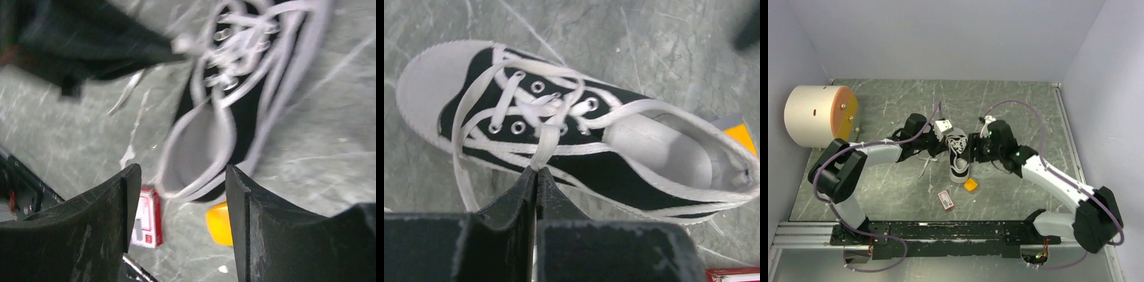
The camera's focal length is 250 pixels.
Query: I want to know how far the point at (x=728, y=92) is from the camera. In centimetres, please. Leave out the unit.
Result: 25.1
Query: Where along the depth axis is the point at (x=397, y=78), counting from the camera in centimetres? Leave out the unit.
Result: 20.1
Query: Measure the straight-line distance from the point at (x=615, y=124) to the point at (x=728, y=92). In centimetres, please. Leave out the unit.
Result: 13.4
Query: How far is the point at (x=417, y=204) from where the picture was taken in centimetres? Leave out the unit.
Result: 18.6
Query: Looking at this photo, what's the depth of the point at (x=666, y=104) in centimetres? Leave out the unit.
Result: 15.5
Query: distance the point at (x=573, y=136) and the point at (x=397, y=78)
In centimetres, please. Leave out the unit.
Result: 16.4
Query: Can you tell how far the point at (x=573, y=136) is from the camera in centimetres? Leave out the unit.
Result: 14.7
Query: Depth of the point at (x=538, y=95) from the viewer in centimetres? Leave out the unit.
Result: 16.8
